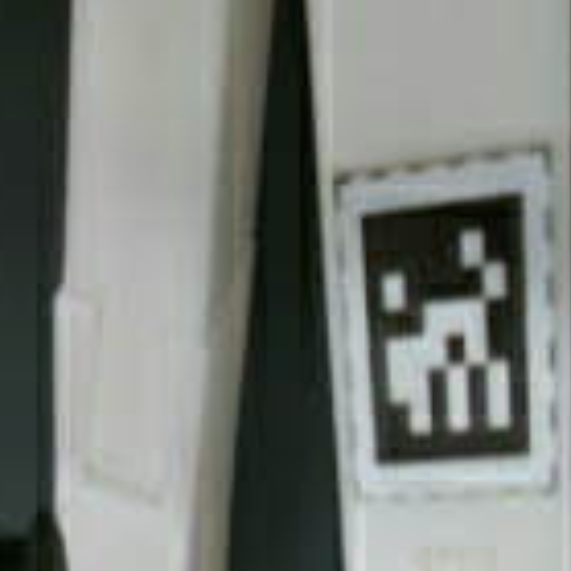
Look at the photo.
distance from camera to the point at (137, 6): 0.08 m
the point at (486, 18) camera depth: 0.07 m
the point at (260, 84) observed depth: 0.11 m
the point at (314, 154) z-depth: 0.11 m
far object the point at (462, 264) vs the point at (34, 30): The point at (34, 30)
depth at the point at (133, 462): 0.09 m
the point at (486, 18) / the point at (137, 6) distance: 0.04 m
